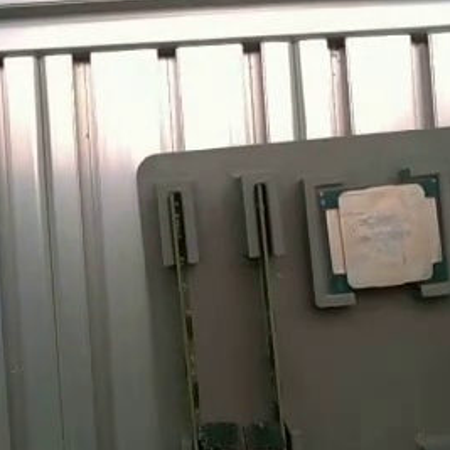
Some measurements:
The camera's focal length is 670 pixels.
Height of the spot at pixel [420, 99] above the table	0 centimetres
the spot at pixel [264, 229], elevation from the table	3 centimetres
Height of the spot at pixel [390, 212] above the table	2 centimetres
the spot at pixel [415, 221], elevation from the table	2 centimetres
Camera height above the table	31 centimetres
